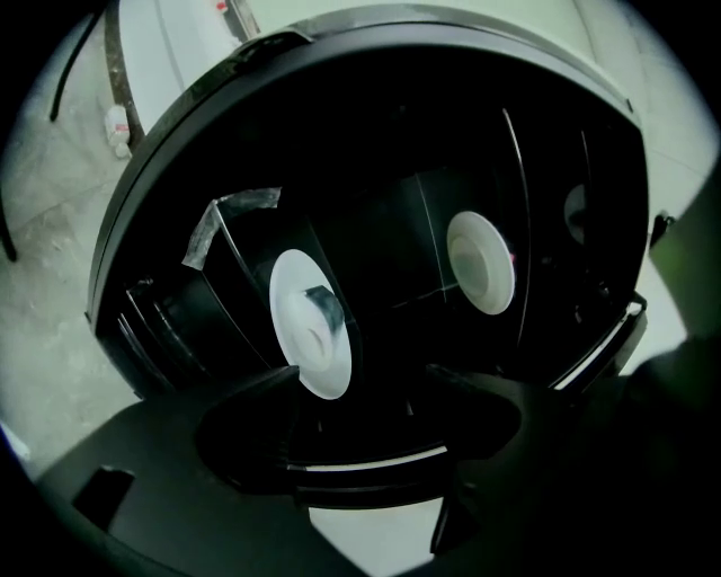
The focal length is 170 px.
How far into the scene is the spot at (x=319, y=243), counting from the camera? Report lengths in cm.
Around 31.7 cm.
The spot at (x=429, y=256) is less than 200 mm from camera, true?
Nope.
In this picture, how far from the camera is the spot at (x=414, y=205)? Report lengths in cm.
Around 28.2 cm.
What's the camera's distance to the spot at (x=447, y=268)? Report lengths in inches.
Around 13.1 in.
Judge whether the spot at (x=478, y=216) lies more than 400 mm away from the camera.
Nope.
